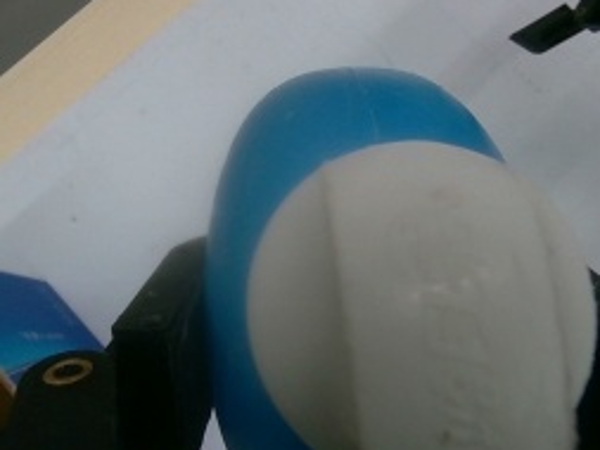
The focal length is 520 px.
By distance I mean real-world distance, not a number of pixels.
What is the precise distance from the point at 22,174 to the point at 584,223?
524 mm

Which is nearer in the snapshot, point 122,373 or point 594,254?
point 122,373

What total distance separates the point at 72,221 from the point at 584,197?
0.471 meters

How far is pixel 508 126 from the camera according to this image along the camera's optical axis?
47.3 cm

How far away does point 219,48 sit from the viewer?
1.663 ft

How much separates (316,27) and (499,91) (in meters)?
0.185

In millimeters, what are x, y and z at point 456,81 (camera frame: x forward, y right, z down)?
(484, 148, -135)

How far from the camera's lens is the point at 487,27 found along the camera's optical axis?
0.492 meters

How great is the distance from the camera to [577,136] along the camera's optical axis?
467 mm

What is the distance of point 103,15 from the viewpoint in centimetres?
53.3

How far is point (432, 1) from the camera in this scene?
0.500 meters

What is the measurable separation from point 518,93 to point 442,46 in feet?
0.277

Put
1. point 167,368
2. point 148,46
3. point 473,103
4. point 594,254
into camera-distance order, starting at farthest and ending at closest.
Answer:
1. point 148,46
2. point 473,103
3. point 594,254
4. point 167,368

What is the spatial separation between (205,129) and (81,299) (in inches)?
7.63

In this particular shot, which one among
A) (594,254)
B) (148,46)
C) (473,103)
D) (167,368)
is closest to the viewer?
(167,368)

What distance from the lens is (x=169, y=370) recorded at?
7.2 cm

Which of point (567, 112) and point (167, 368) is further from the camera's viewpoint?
point (567, 112)

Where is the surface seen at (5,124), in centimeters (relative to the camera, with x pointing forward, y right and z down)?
(52.1, -29.3, -10.0)

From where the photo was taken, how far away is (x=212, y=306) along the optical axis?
8.3 cm

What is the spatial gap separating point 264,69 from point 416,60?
14.5 cm

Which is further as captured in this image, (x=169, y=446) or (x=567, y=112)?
(x=567, y=112)

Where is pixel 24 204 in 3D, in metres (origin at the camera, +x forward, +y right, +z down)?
(0.492, -0.259, -0.019)

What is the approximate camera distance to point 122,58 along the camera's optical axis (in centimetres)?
52.1
